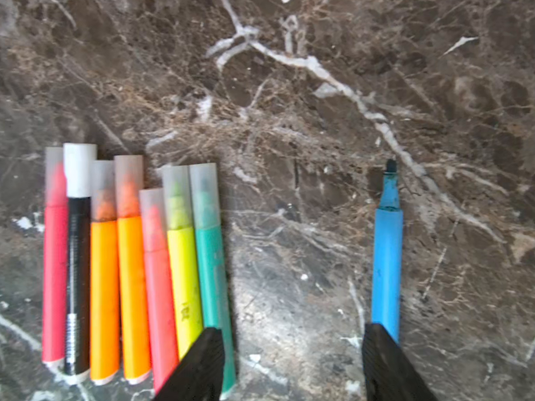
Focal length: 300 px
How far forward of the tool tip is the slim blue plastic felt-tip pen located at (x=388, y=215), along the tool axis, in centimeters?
Approximately 7.4 centimeters
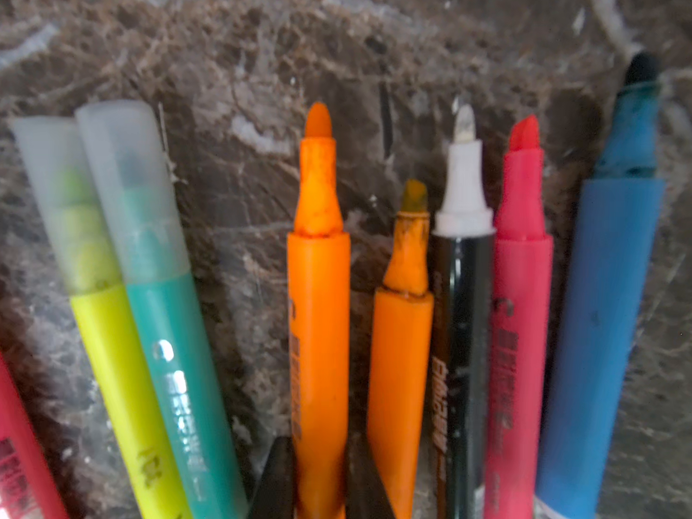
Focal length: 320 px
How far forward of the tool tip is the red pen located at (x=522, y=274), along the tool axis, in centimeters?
Approximately 0.7 centimeters
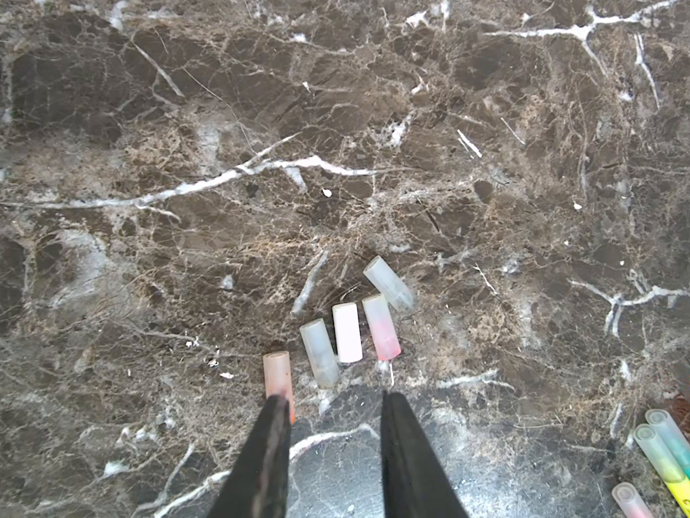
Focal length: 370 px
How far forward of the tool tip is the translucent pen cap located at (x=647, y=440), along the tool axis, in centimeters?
Approximately 10.5 centimeters
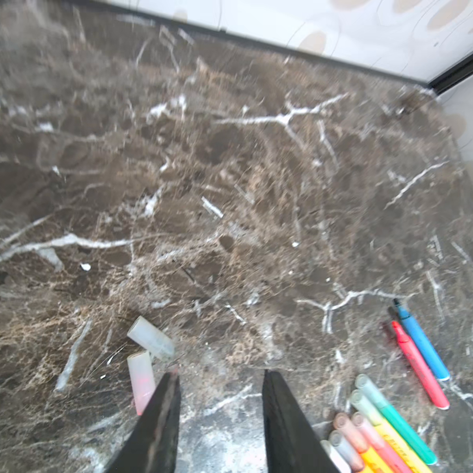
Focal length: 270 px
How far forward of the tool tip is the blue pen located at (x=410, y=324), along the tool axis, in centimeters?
Approximately 19.1 centimeters
